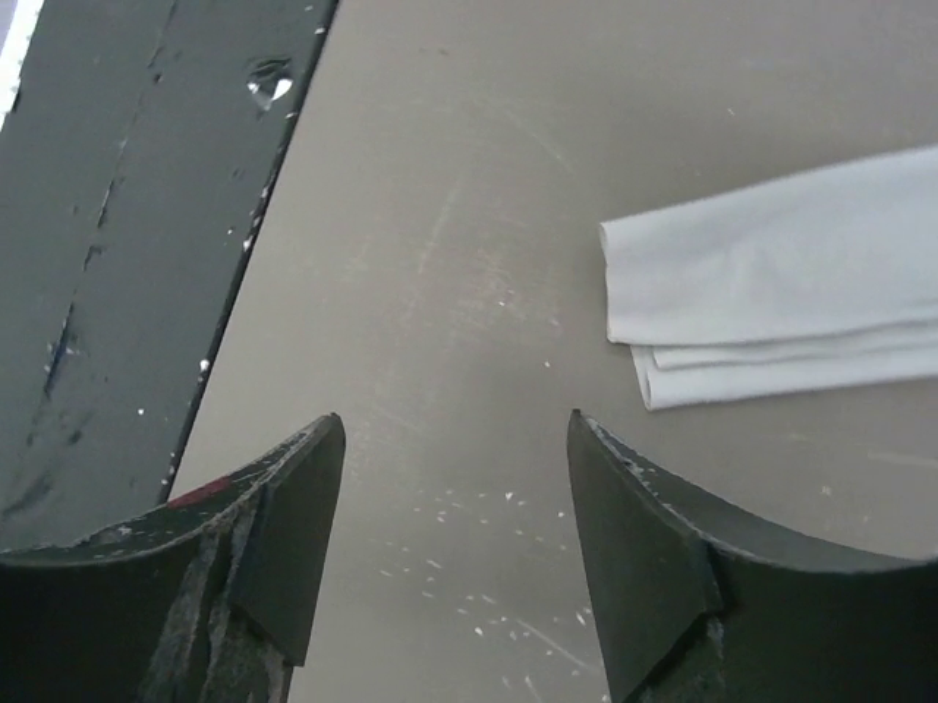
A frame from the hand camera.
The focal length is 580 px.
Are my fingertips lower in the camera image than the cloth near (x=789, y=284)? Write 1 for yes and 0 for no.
1.
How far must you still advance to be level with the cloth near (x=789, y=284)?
Approx. 83 millimetres.
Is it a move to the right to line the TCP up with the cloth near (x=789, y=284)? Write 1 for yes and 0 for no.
1
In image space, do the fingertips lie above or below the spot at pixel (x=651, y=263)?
Below.
